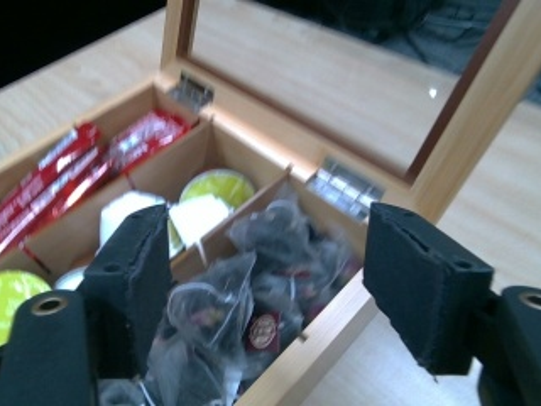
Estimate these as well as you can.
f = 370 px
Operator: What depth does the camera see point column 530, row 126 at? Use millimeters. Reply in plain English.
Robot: In camera coordinates, point column 530, row 126 has a depth of 344 mm.
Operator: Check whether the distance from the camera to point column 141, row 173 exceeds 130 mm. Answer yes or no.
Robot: Yes
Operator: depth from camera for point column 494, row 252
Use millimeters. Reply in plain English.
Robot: The range from the camera to point column 494, row 252 is 266 mm.
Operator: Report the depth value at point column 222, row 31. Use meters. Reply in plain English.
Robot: The z-distance from the camera to point column 222, row 31 is 0.252 m.
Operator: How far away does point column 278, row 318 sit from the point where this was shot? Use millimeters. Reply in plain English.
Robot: Point column 278, row 318 is at a depth of 179 mm.
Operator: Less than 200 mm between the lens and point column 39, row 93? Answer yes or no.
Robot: No
